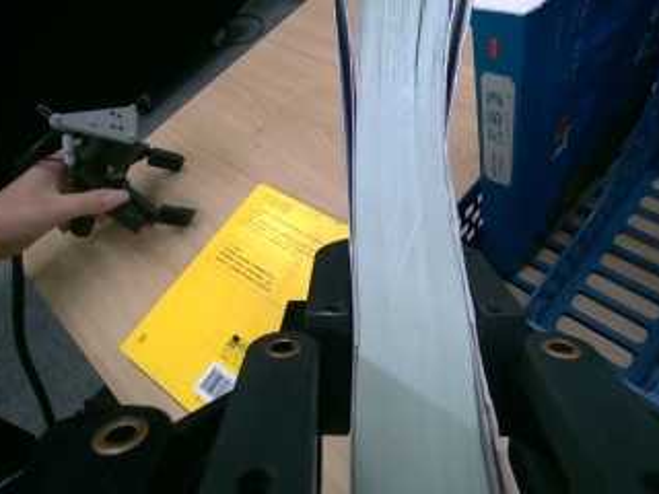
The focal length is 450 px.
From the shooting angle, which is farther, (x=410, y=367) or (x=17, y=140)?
(x=17, y=140)

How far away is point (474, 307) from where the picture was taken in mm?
79

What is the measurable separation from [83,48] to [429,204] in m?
1.638

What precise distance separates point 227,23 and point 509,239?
5.751 ft

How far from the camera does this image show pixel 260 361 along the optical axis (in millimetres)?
68

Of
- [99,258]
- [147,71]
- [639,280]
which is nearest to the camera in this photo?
[639,280]

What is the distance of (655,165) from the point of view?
391 mm

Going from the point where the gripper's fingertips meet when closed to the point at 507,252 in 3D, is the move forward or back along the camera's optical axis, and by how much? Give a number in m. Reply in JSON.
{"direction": "forward", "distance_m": 0.237}

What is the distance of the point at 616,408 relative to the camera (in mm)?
55

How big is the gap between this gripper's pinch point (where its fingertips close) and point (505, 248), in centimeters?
26.4

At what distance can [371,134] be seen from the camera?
9.2 centimetres

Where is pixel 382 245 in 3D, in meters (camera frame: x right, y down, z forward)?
(0.010, 0.000, 0.084)

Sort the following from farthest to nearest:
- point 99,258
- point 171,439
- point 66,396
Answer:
1. point 66,396
2. point 99,258
3. point 171,439

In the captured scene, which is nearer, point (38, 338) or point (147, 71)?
point (38, 338)

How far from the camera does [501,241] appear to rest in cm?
34.3

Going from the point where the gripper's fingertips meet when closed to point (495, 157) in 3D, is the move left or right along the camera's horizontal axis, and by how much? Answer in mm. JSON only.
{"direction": "right", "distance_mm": 88}

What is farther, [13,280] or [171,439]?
[13,280]

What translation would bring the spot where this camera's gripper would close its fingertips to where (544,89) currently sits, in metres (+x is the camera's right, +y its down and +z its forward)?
(0.100, -0.091, 0.121)

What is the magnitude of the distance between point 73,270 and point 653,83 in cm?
61.8

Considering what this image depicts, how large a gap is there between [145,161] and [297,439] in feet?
2.054

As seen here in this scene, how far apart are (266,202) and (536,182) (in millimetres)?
279

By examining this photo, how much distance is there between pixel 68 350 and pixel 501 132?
133.8 centimetres

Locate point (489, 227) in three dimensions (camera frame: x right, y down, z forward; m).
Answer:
(0.124, -0.015, 0.340)

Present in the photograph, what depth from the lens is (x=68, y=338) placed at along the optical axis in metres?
1.285

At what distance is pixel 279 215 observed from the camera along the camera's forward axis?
0.471m

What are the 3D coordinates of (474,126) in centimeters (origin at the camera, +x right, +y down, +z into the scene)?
(16.0, -13.2, 48.2)

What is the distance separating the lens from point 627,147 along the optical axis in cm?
27.4
